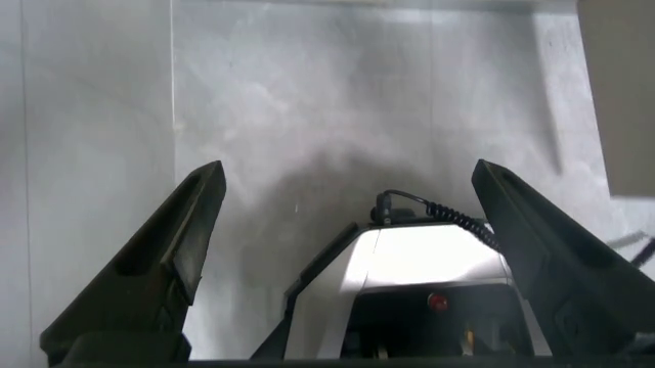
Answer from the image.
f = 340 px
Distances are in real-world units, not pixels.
Q1. How far does the spot at pixel (449, 306) sit from the spot at pixel (185, 144)?
A1. about 57.7 cm

Q2. Less than 20 cm between the lens and the spot at pixel (531, 260)? (yes/no)
A2. yes

Q3. Could you figure out which of the spot at pixel (449, 306) and the spot at pixel (340, 60) is farther away?
A3. the spot at pixel (340, 60)

Q4. which one closer to camera, the spot at pixel (185, 144) or the spot at pixel (597, 167)?
A4. the spot at pixel (185, 144)

Q5. I'd like the distance from the camera to the spot at pixel (558, 193).
A5. about 78.5 cm

Q6. For this image, determine the depth of the spot at pixel (375, 107).
A6. about 71.4 cm

Q7. dist the spot at pixel (597, 167) to the spot at pixel (531, 260)?
A7. about 90.6 cm

